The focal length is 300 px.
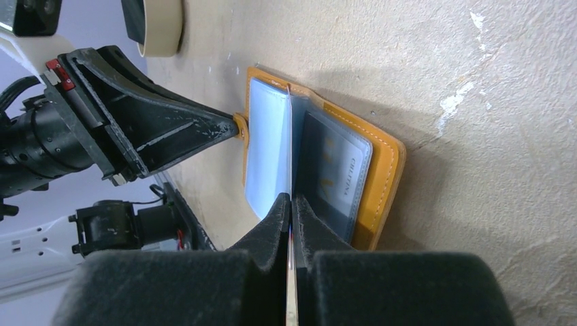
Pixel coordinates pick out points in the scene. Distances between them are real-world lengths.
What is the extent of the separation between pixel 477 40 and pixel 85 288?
116mm

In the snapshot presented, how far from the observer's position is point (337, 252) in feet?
0.111

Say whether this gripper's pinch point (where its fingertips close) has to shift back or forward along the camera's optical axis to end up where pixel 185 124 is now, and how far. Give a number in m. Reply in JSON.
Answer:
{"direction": "forward", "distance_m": 0.081}

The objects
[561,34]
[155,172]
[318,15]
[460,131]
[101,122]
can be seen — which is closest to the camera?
[561,34]

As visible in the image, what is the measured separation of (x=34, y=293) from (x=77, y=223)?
1.073ft

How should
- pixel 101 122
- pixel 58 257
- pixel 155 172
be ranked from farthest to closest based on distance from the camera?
pixel 58 257
pixel 155 172
pixel 101 122

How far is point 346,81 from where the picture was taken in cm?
14.6

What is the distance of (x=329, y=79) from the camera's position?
0.156 meters

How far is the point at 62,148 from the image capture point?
0.736 feet

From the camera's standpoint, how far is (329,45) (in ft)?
0.498

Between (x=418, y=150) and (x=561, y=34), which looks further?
(x=418, y=150)

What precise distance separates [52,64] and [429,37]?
0.752 feet

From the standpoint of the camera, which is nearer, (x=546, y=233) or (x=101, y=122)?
(x=546, y=233)

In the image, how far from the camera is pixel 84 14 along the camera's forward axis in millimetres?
575

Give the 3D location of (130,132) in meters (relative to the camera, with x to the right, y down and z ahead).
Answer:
(-0.125, -0.027, 0.223)

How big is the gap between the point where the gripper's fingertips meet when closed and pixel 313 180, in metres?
0.020

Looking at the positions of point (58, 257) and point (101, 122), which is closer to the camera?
point (101, 122)

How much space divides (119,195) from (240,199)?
0.580 meters

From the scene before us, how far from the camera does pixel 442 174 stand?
11.1 centimetres

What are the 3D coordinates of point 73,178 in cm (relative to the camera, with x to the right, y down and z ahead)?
(-50.2, 2.5, 66.3)

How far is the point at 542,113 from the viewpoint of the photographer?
83mm

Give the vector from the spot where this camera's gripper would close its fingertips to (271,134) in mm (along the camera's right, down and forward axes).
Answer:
(-13, -37, 41)

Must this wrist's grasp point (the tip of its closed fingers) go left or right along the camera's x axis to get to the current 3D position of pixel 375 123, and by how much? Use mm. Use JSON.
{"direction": "right", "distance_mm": 39}

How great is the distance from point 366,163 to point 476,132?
0.041 metres

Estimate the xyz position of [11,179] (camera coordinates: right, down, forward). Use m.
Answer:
(-0.228, 0.009, 0.235)

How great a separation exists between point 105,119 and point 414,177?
0.687 feet

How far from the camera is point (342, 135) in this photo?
0.448 feet
